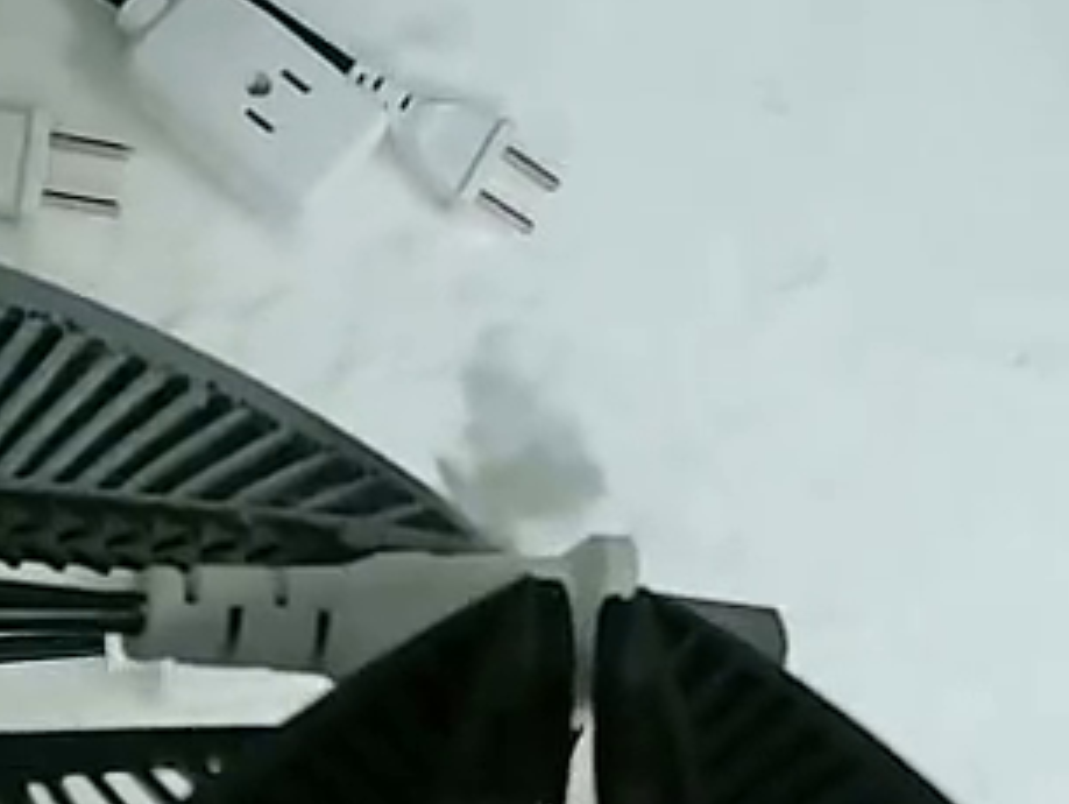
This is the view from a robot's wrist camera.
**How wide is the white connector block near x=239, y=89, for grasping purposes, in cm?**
It measures about 3.4cm.

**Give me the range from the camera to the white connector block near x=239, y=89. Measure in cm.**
33.3cm.

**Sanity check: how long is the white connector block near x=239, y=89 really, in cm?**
My estimate is 5.2cm.

